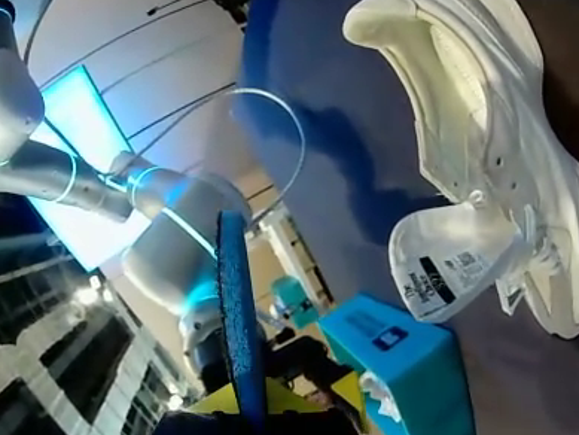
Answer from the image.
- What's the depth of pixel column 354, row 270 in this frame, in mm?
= 747
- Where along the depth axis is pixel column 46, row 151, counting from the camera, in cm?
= 39.6
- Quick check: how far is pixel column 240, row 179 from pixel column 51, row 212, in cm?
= 130.9
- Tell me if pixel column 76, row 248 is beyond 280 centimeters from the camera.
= no
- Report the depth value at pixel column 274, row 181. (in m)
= 1.039
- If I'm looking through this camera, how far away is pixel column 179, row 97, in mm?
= 2032
